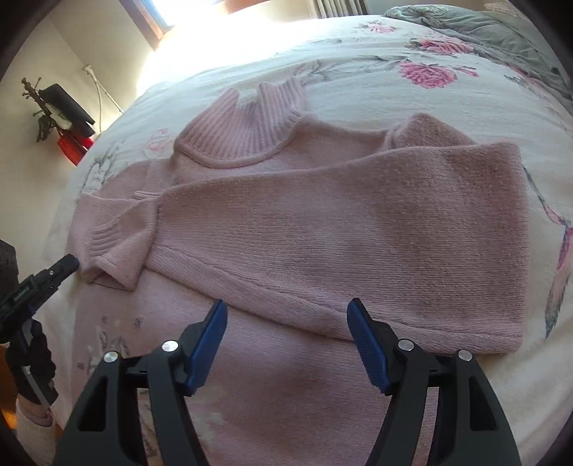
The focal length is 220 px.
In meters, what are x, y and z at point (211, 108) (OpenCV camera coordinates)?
(-0.096, -0.175, 0.232)

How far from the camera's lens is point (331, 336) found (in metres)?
0.129

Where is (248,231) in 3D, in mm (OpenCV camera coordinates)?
(-32, -10, 183)

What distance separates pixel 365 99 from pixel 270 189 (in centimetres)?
14.8

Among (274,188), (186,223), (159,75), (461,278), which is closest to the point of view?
(461,278)

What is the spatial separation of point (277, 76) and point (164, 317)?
37.1 centimetres

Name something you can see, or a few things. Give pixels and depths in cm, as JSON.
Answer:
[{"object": "pink sweater", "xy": [322, 229], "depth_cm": 15.7}, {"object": "floral bedspread", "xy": [376, 82], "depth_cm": 19.4}]

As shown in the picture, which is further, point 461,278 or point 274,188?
point 274,188

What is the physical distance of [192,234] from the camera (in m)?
0.203

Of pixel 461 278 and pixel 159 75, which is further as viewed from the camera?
pixel 159 75

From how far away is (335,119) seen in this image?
0.193m

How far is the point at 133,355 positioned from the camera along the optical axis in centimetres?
16.8

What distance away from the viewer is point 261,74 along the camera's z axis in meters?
0.301

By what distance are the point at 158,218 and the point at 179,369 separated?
8.64 inches

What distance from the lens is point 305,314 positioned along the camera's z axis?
0.139m

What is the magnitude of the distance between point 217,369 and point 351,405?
10.0cm

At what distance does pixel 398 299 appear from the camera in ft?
0.394

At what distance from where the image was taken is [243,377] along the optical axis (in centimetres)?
13.4
